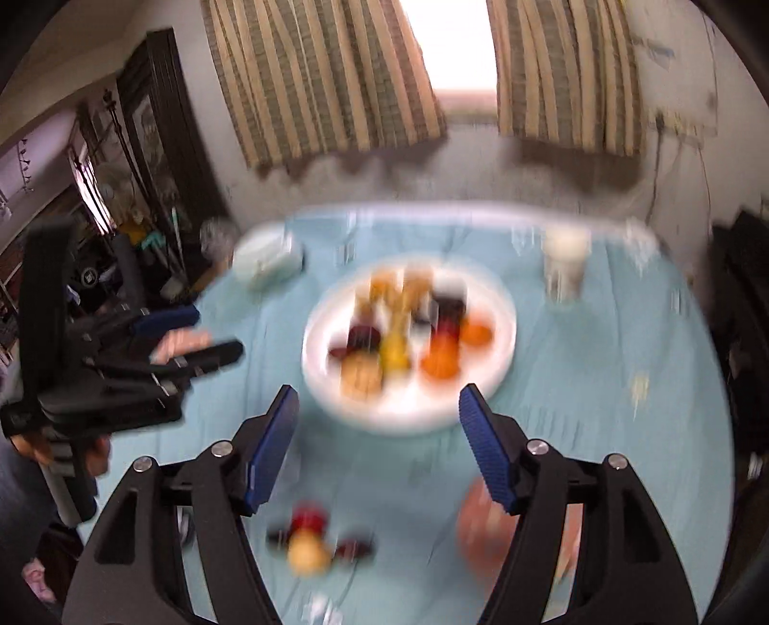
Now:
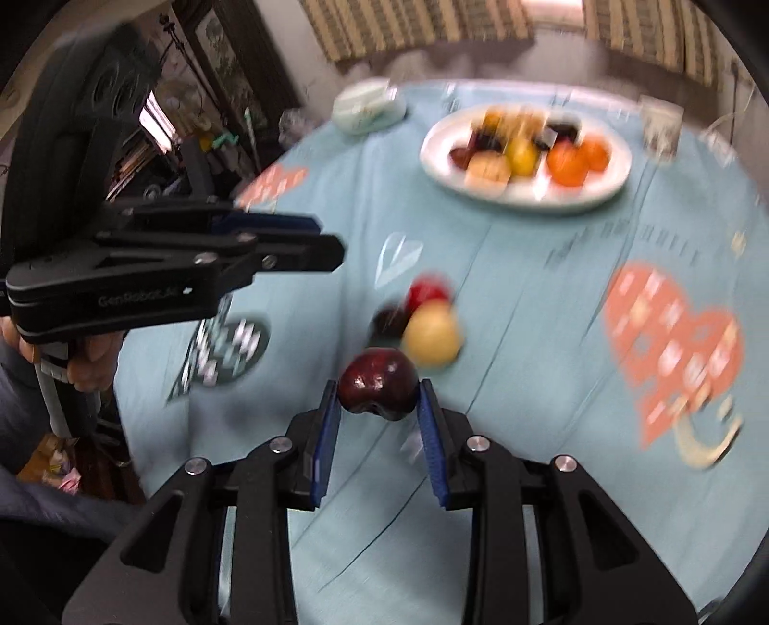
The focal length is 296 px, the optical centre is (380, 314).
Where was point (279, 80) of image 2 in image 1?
[204, 180]
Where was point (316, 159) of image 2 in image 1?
[219, 322]
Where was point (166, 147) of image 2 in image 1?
[104, 228]
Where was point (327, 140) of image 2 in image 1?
[229, 295]
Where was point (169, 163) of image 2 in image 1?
[106, 245]
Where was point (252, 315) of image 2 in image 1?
hidden
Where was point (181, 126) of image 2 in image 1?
[116, 214]
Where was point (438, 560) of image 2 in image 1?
out of view
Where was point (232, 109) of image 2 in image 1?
[161, 206]
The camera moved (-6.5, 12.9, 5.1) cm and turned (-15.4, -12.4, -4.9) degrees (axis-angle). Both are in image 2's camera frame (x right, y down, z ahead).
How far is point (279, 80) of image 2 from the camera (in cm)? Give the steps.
In image 1: (204, 180)
Lens distortion: too large to triangulate
Estimated depth ≈ 116.0 cm
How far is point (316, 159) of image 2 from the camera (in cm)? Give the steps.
In image 1: (219, 322)
Lens distortion: too large to triangulate
Estimated depth ≈ 45.6 cm
